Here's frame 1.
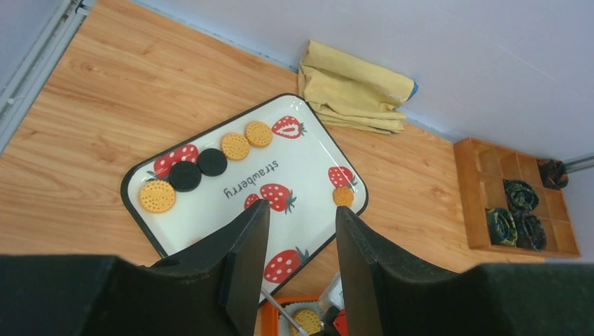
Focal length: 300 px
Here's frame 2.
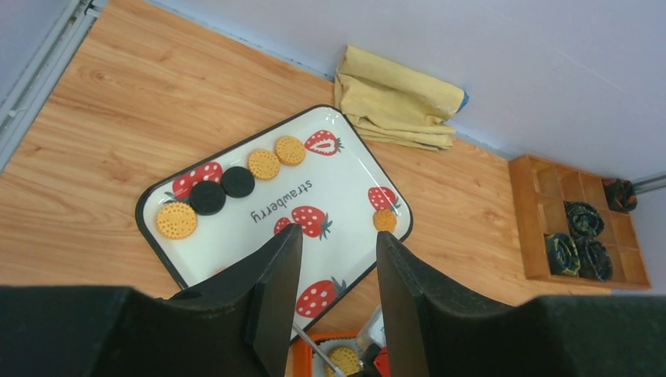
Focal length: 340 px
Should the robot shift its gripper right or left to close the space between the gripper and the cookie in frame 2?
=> left
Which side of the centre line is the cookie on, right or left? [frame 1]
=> left
